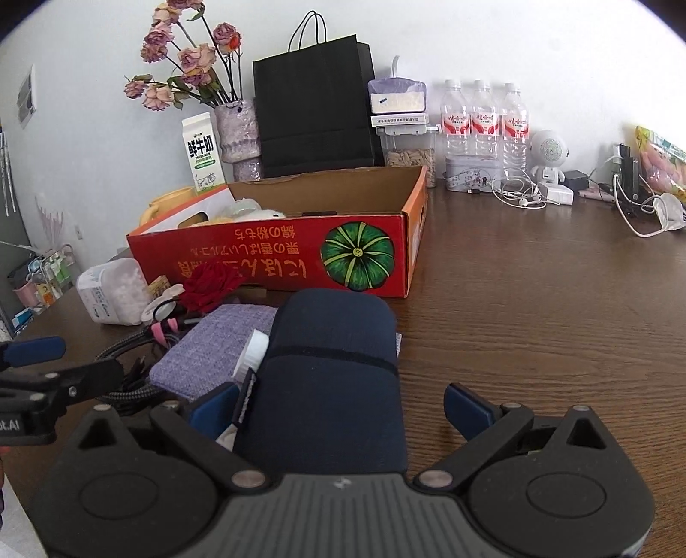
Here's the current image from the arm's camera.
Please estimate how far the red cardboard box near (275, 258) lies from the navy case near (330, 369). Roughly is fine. approximately 6 inches
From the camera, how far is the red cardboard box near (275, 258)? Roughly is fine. approximately 11 inches
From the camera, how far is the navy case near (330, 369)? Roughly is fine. approximately 6 inches
